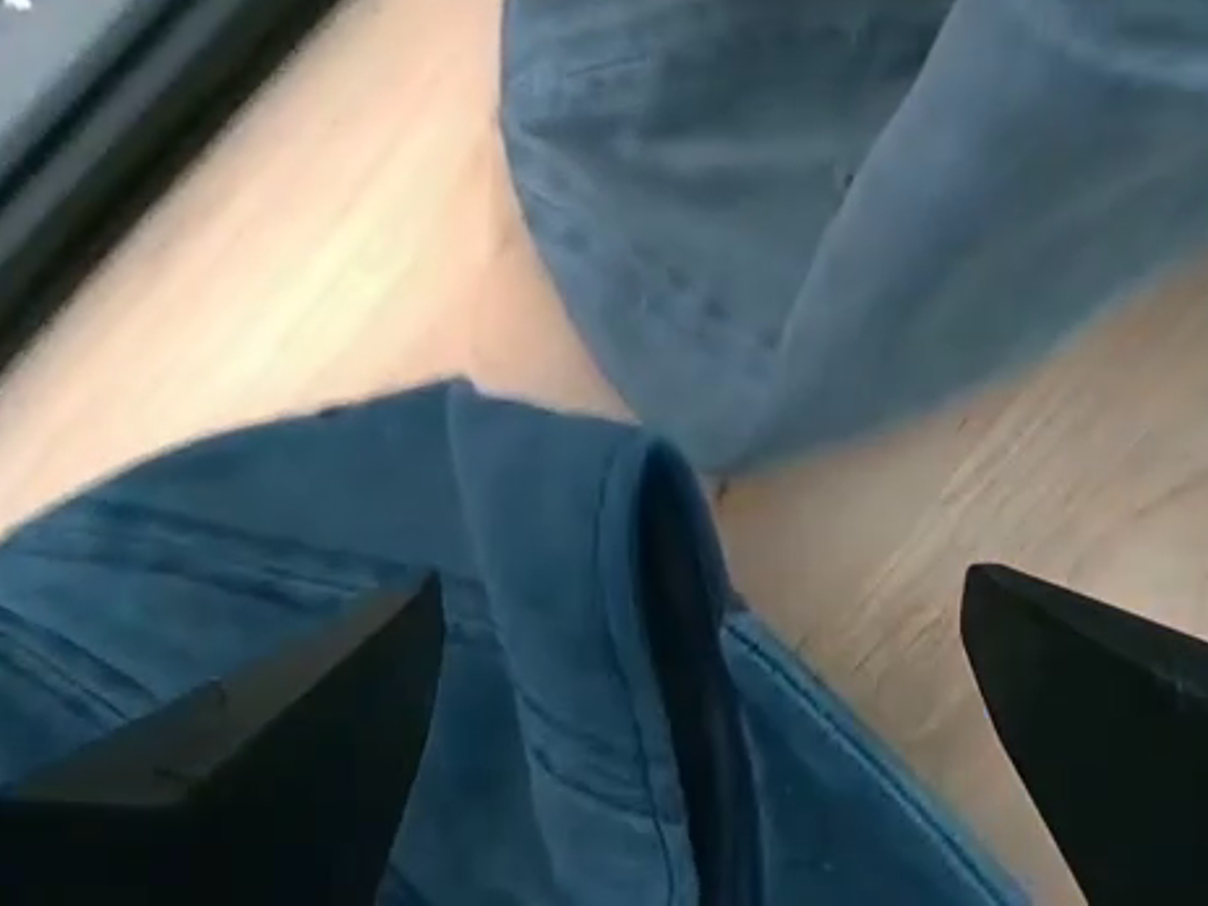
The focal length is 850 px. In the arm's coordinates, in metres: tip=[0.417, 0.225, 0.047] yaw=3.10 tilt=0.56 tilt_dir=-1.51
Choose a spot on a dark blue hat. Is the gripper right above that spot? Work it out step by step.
Dark blue hat: pixel (554, 672)
Where the gripper would land: (691, 594)
Gap right in the image ≈ -0.020 m
Gap up in the image ≈ -0.011 m
Image right, in the arm's axes = (cos(yaw), sin(yaw)) = (cos(3.10), sin(3.10)) = (-0.999, 0.042)
Image up, in the arm's axes = (-sin(yaw), cos(yaw)) = (-0.042, -0.999)
Move = gap right · image right + gap up · image up = -0.020 · (-0.999, 0.042) + (-0.011) · (-0.042, -0.999) = (0.020, 0.010) m
New position = tip + move = (0.417, 0.225) + (0.020, 0.010) = (0.437, 0.235) m
Distance to move = √(0.020² + 0.010²) = 0.022 m
Lined up (within 0.02 m)? 0.022 ≥ 0.02, so no
